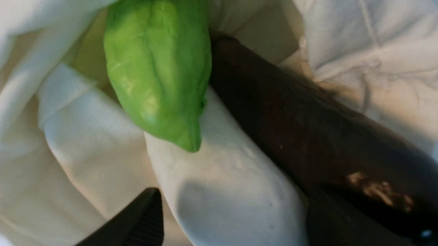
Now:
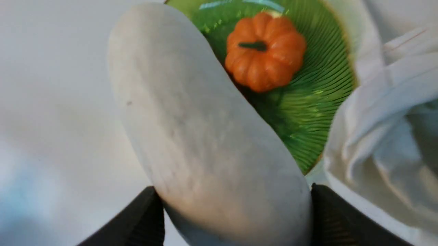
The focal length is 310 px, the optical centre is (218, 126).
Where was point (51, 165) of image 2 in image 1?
out of view
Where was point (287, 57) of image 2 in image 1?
out of view
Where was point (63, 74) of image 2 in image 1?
out of view
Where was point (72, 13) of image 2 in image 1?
out of view
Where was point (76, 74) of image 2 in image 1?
out of view
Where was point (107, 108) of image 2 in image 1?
out of view
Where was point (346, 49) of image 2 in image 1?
out of view
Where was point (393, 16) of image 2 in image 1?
out of view
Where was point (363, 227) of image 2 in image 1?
on the gripper
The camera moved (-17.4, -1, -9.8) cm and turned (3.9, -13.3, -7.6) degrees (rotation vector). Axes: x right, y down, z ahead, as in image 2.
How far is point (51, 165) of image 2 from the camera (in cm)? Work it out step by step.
In image 1: out of view, so can't triangulate
Depth ≈ 41.9 cm
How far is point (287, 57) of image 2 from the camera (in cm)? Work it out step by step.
In image 1: out of view, so can't triangulate
Depth ≈ 30.5 cm
